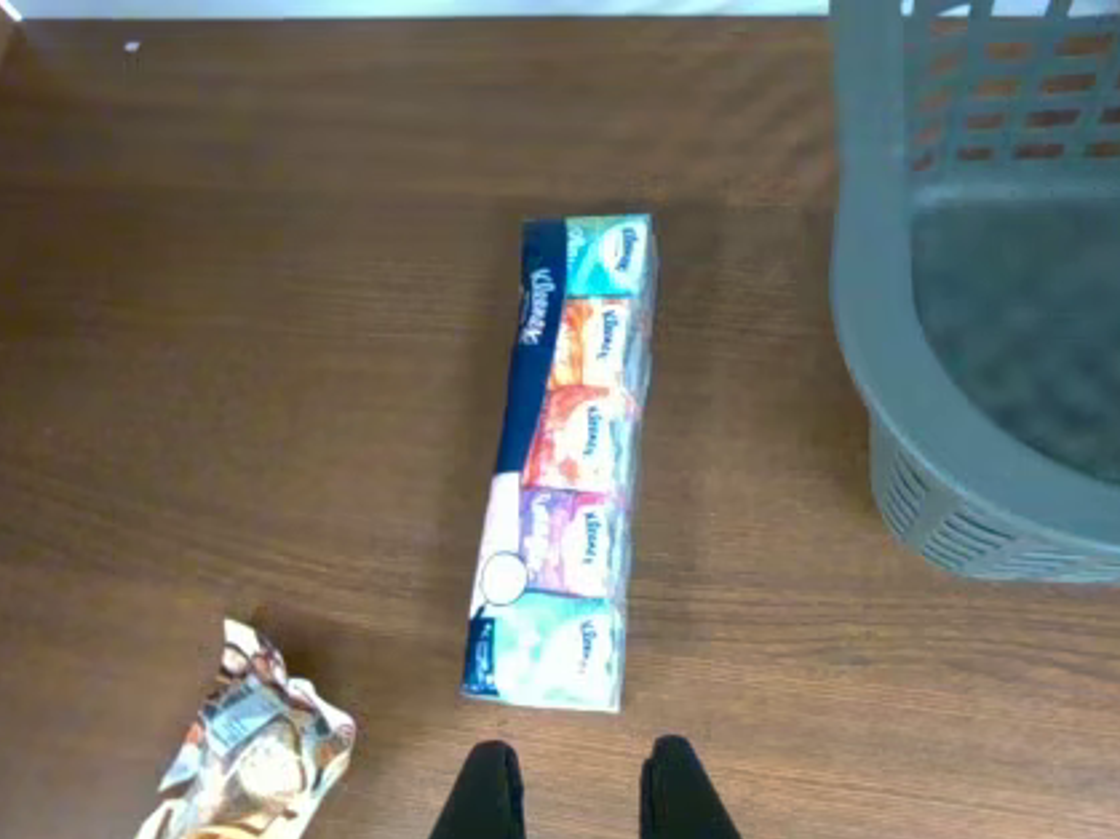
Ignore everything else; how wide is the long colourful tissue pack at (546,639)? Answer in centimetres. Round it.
I'd put it at 7 centimetres.
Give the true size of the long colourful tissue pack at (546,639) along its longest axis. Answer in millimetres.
267 millimetres or so.
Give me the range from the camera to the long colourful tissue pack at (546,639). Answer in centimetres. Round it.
The camera is 42 centimetres from the long colourful tissue pack at (546,639).
